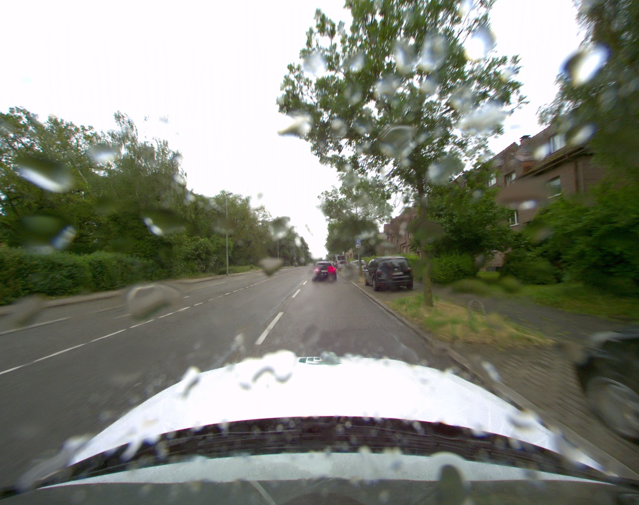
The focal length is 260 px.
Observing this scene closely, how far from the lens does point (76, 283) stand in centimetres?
1369

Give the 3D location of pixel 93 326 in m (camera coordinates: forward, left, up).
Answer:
(6.38, 5.66, -1.82)

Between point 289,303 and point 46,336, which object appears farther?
point 289,303

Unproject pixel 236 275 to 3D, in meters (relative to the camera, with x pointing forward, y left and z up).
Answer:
(32.62, 10.50, -2.93)

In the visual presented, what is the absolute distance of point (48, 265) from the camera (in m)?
12.7

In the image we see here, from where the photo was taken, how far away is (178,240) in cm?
2165

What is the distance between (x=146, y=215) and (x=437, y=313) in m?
20.4

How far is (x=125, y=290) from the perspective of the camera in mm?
15979

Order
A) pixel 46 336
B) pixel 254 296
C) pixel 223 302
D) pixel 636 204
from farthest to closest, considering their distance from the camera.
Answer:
pixel 254 296, pixel 223 302, pixel 636 204, pixel 46 336

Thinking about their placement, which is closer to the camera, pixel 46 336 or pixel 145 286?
pixel 46 336

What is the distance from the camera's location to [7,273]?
1051 cm

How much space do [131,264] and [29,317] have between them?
11.1 meters

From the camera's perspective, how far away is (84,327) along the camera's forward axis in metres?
6.31

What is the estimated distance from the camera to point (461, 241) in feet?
42.7

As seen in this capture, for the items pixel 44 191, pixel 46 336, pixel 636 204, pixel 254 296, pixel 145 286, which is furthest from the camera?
pixel 44 191

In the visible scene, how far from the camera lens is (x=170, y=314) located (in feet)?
24.7

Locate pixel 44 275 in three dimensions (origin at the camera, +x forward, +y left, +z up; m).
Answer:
(12.16, 13.12, -1.09)

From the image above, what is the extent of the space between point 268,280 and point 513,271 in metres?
16.0

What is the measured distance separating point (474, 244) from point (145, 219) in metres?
21.2

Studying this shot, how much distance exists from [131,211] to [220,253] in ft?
43.3

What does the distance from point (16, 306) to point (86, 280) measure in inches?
163

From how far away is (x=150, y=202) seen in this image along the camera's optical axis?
19248mm

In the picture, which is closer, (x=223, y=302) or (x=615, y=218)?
(x=615, y=218)
